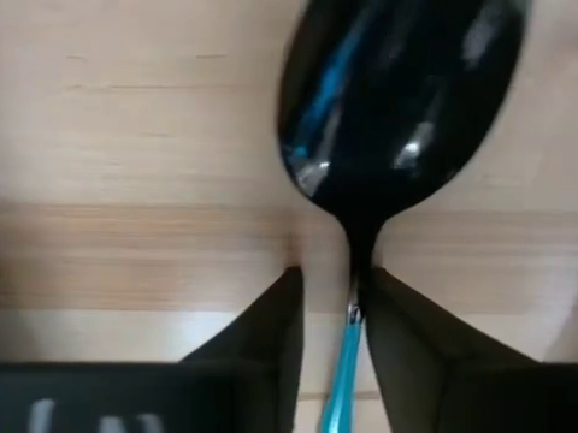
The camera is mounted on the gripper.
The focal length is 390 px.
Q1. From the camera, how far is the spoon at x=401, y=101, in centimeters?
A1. 7.3 cm

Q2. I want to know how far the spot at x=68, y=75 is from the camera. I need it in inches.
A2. 2.9 in

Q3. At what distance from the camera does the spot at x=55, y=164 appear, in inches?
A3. 3.2 in

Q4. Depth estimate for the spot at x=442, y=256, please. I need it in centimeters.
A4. 9.7 cm

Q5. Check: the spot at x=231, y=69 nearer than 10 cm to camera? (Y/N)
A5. Y

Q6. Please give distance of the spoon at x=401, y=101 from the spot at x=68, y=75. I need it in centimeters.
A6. 6.3 cm

